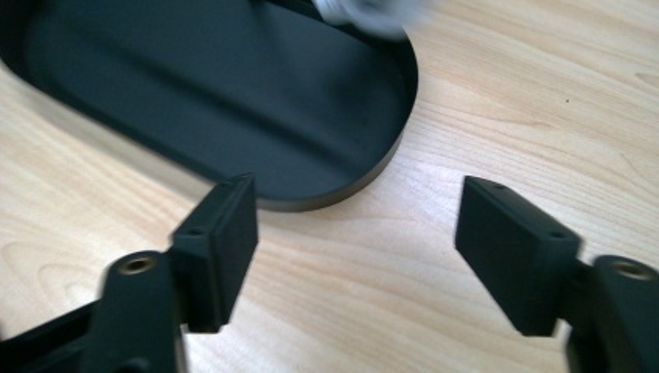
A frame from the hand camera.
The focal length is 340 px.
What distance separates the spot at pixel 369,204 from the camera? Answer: approximately 20.5 cm
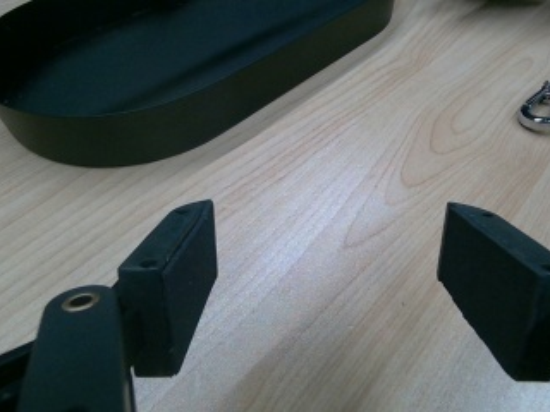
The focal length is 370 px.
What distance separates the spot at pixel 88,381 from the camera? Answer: approximately 5.0 cm
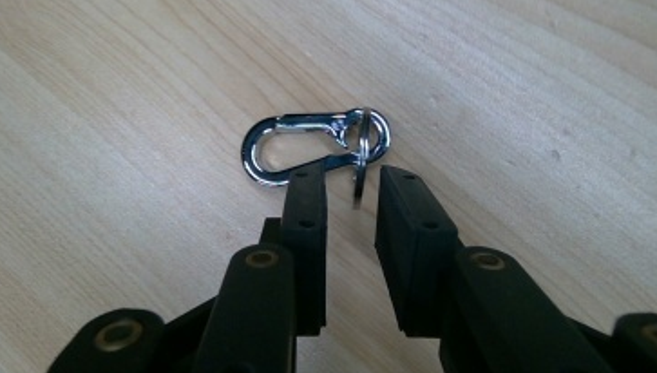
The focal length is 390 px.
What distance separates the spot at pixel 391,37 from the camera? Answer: approximately 13.0 cm
